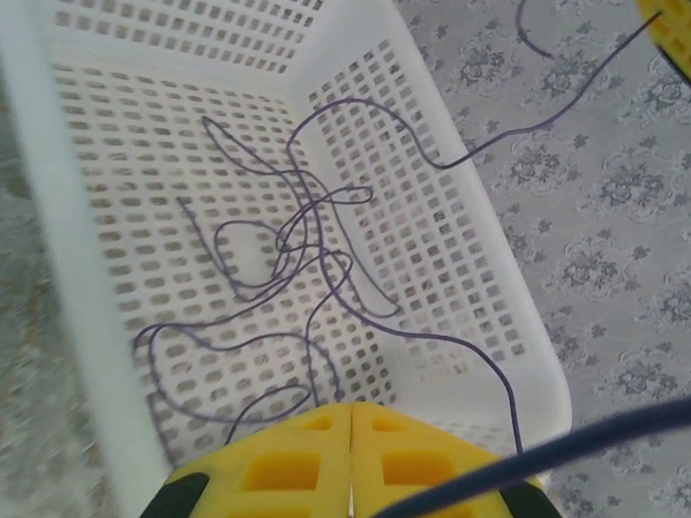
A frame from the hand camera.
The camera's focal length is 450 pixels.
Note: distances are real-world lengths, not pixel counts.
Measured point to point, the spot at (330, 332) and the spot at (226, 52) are 21.2 cm apart.
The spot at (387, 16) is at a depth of 33.2 cm.
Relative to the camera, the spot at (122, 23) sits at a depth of 26.2 cm.
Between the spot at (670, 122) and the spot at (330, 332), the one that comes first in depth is the spot at (330, 332).
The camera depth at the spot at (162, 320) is 23.3 cm.
